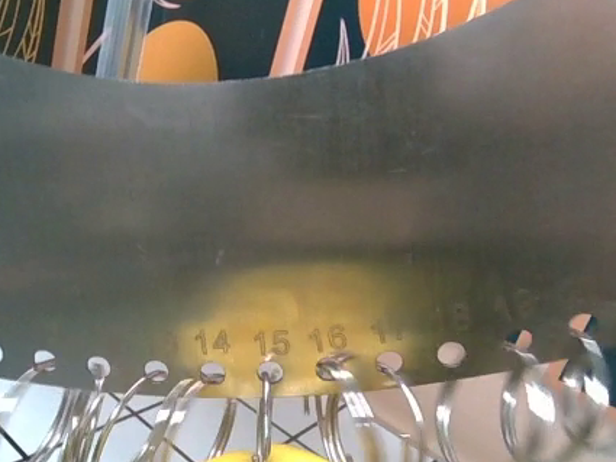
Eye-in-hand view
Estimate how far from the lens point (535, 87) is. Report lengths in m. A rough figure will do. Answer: Somewhere near 0.08 metres.
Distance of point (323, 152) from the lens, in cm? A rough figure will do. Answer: It's 8 centimetres away.
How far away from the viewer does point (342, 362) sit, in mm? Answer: About 95 millimetres.
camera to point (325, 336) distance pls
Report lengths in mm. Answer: Around 94 millimetres.
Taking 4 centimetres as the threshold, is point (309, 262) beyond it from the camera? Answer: Yep
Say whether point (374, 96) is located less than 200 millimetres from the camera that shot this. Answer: Yep
